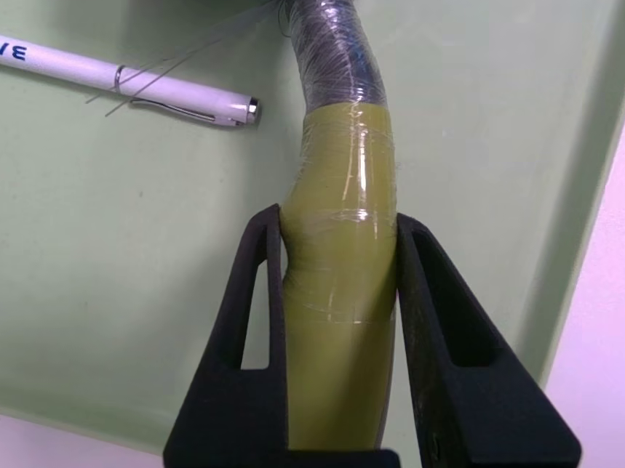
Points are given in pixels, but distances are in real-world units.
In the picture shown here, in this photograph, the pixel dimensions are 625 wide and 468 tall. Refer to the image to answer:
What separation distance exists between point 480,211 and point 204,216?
3.80 inches

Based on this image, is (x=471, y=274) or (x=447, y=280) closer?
(x=447, y=280)

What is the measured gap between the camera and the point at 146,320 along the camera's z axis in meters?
0.161

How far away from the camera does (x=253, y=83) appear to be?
16.1 cm

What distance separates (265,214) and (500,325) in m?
0.097

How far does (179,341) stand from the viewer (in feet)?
0.531

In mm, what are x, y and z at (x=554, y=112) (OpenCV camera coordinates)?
(85, -43, 167)

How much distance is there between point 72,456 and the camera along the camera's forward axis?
0.162m

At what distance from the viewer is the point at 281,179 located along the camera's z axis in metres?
0.162

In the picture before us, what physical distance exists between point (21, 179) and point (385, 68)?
0.131 metres

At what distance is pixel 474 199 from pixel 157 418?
135 millimetres

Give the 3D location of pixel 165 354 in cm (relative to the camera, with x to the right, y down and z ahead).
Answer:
(-5.1, 4.2, 16.2)

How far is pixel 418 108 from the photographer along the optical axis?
0.164 metres

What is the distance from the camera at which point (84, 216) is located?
159 millimetres

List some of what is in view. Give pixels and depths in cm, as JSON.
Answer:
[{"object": "white pen", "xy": [48, 62], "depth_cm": 15.1}]

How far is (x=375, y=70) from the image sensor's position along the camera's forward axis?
126mm

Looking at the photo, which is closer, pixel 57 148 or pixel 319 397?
pixel 319 397
